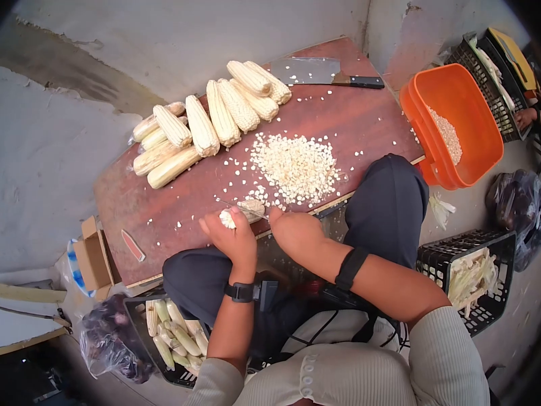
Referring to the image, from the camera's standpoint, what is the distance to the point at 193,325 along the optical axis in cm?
64.9

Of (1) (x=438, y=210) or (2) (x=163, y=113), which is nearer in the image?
(2) (x=163, y=113)

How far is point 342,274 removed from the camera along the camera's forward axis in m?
0.279

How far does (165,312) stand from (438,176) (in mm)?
1002

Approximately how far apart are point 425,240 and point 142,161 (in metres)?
1.014

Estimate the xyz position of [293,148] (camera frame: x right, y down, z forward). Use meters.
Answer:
(0.052, -0.120, 0.449)

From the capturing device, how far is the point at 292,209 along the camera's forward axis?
0.459 m

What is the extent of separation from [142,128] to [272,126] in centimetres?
35.6

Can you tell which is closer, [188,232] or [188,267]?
[188,267]

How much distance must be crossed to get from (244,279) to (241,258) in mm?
39

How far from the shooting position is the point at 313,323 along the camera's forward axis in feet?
1.281

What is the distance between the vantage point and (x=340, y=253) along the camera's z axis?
298 mm

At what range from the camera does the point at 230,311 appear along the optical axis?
0.335 metres

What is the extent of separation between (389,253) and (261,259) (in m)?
0.504

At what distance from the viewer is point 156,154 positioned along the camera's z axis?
0.451 m

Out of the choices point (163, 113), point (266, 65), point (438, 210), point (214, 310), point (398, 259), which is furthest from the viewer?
point (438, 210)

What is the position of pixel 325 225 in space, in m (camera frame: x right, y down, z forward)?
(0.193, 0.080, 0.714)

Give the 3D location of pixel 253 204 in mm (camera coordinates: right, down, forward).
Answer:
(-35, 4, 418)

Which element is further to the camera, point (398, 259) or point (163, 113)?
point (163, 113)

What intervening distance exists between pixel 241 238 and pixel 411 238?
1.052 feet

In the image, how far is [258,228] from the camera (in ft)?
1.528

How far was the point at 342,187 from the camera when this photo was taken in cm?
44.5

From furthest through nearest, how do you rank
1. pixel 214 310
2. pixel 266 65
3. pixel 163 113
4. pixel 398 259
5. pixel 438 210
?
pixel 438 210 > pixel 266 65 > pixel 163 113 > pixel 214 310 > pixel 398 259
